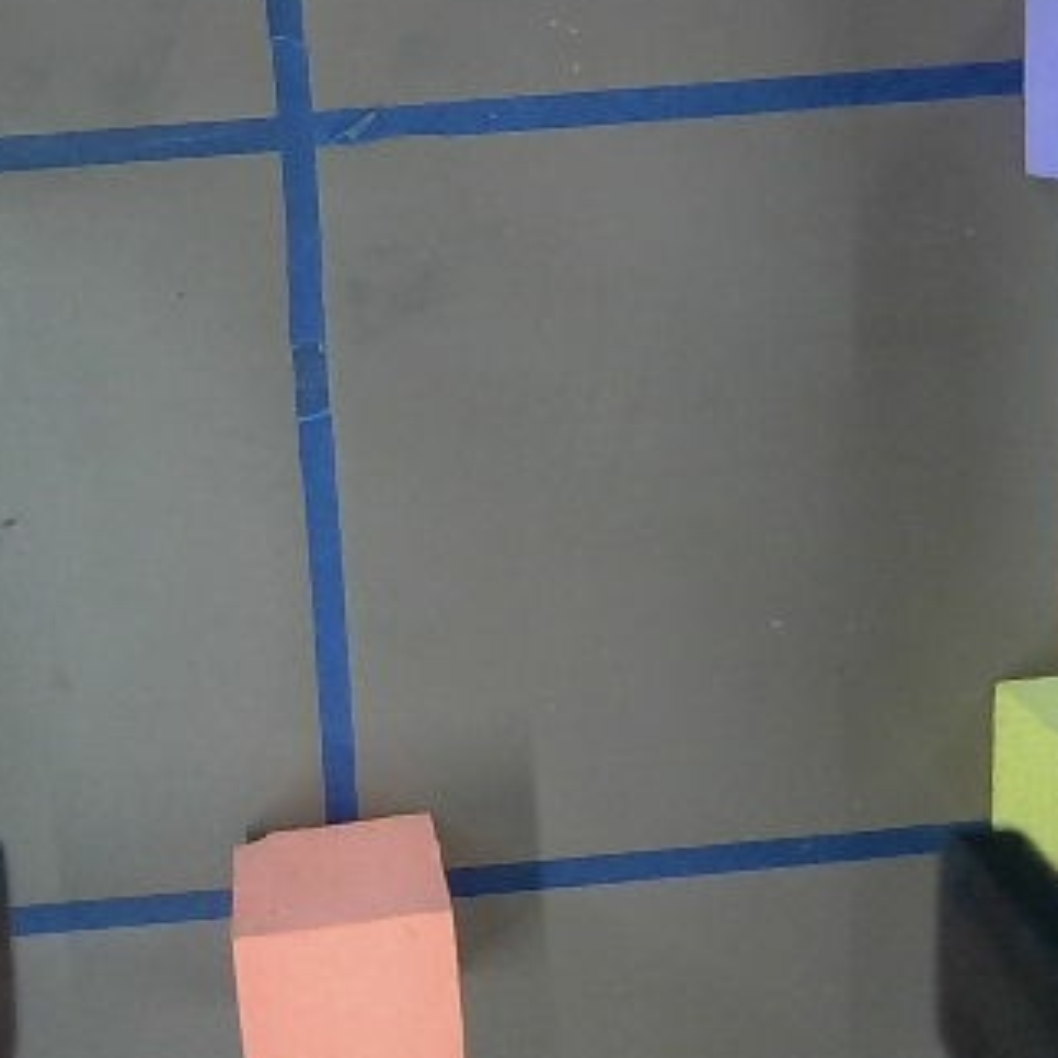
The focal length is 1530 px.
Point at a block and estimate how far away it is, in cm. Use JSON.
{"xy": [349, 974], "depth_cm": 42.0}
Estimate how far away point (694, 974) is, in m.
0.49
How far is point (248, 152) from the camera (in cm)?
44.0
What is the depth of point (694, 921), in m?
0.49
